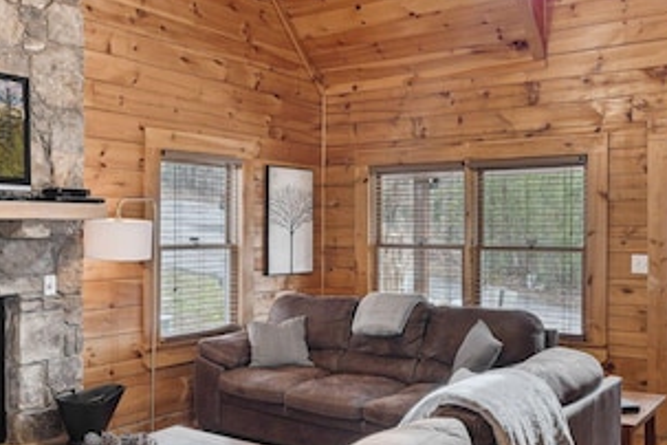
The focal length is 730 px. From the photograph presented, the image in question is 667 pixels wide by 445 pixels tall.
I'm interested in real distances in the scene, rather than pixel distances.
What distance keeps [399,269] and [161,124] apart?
7.94 ft

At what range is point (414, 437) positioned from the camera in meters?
1.81

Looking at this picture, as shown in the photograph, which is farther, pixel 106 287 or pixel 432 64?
pixel 432 64

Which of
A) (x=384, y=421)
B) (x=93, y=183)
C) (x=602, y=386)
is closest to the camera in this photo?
(x=602, y=386)

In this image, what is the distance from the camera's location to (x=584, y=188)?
5395mm

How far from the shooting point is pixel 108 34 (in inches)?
191

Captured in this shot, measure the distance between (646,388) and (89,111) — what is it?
4.23 m

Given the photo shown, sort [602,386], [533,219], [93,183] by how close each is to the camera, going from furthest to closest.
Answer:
[533,219] > [93,183] > [602,386]

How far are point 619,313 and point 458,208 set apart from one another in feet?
5.05

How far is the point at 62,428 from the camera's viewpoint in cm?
440

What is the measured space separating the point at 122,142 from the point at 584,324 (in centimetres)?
357

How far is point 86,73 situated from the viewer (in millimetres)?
4720

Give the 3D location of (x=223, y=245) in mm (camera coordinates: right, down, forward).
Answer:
(-865, 185, 5752)

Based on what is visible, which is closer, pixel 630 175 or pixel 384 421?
pixel 384 421

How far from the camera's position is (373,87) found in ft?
21.2

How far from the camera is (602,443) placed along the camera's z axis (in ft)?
9.00

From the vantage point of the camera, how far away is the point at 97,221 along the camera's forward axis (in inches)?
172

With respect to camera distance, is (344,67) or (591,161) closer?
(591,161)

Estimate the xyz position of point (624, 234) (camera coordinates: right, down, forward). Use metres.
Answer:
(2.10, 0.09, 5.20)

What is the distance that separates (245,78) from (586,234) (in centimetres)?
295

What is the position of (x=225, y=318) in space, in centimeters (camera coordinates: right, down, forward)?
(-85, 76, 578)

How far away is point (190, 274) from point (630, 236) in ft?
10.6

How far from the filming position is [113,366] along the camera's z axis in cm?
487
